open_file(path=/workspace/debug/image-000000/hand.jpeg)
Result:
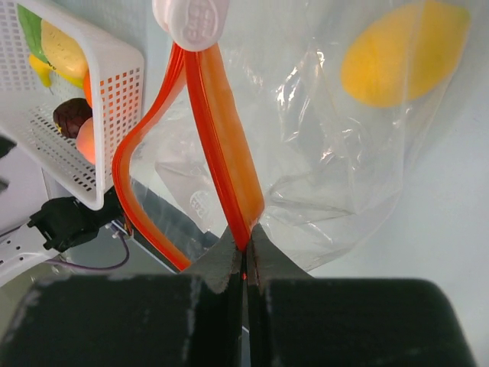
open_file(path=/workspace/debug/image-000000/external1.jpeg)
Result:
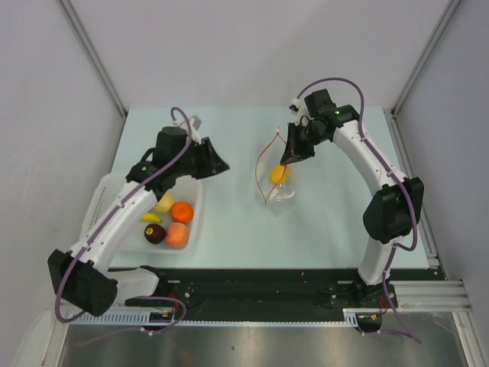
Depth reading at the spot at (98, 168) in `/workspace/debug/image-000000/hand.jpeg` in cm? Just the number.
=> 40.2
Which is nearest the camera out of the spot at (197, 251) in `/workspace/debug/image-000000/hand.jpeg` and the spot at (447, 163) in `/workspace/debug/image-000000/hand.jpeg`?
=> spot at (447, 163) in `/workspace/debug/image-000000/hand.jpeg`
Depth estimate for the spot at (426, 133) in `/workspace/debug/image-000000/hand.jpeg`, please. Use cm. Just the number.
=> 25.9
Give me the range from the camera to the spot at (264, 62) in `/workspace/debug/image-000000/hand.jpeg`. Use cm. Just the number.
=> 31.4
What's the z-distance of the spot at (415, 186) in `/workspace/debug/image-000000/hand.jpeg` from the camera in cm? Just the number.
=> 28.3
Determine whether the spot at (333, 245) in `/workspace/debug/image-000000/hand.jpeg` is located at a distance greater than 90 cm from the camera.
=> No
